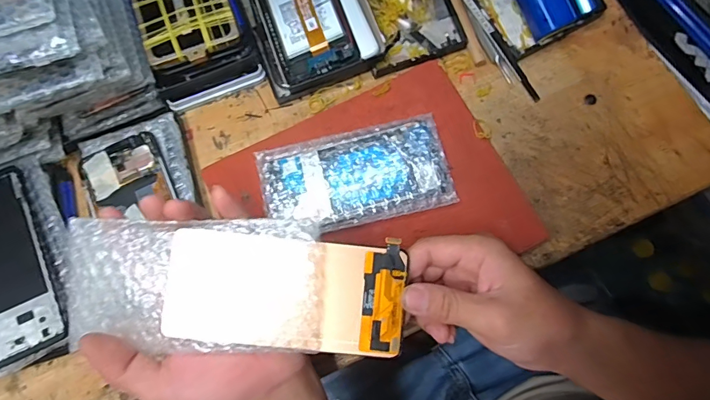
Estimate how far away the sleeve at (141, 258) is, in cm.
27.7
